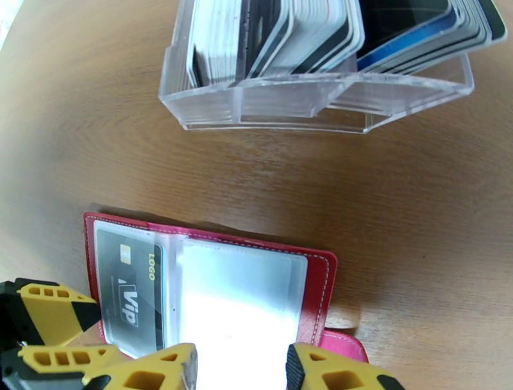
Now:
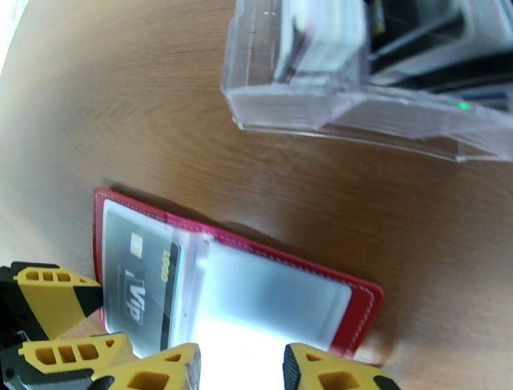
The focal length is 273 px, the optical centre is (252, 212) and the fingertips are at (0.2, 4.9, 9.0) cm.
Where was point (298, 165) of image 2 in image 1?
[245, 159]
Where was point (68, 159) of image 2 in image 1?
[53, 168]
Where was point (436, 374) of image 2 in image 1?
[404, 339]
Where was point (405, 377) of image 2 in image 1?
[376, 342]
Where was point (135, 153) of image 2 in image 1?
[109, 157]
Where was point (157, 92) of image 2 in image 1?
[124, 106]
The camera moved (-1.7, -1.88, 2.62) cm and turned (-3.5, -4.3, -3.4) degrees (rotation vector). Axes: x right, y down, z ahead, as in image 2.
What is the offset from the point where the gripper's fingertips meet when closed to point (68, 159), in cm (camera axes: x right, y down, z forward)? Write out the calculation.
Match in image 1: (53, 168)
Lens distortion: too large to triangulate
Estimated depth ≈ 15.7 cm
Right of the camera ≈ -13.3 cm
Down from the camera ≈ -3.8 cm
From the fingertips = (right, down, depth) − fingertips = (-13.3, -3.8, 15.7) − (0.2, 4.9, 9.0) = (-13.5, -8.7, 6.7) cm
Between the fingers? no
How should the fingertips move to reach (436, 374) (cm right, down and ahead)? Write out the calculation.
Match in image 1: (404, 339)
Lens distortion: too large to triangulate
Estimated depth ≈ 8.9 cm
Right of the camera ≈ 9.2 cm
Down from the camera ≈ 8.1 cm
From the fingertips = (right, down, depth) − fingertips = (9.2, 8.1, 8.9) − (0.2, 4.9, 9.0) = (9.0, 3.2, -0.1) cm
Between the fingers? no
